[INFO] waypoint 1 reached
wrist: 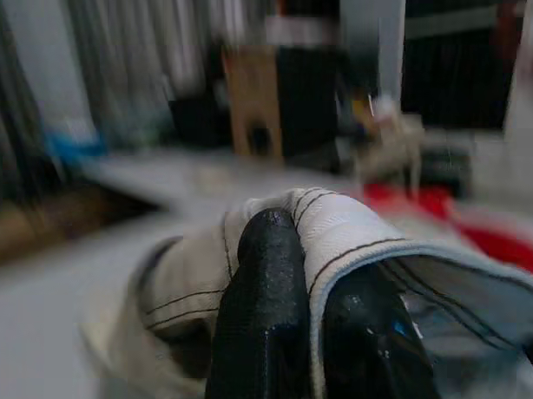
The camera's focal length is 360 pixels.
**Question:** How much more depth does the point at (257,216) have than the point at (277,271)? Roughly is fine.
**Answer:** 3 centimetres.

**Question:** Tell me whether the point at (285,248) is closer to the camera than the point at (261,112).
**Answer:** Yes.

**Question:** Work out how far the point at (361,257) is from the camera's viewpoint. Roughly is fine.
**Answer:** 6 centimetres.

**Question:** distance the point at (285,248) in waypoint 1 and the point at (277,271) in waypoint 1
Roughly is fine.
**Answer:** 1 centimetre.

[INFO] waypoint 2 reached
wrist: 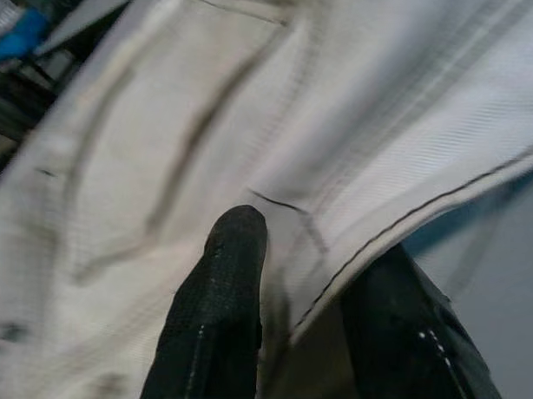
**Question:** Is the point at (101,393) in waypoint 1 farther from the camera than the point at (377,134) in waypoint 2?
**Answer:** Yes.

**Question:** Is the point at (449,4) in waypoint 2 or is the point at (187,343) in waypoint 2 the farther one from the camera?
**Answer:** The point at (449,4) in waypoint 2.

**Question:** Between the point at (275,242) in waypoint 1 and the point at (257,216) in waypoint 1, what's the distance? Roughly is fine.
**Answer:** 2 centimetres.

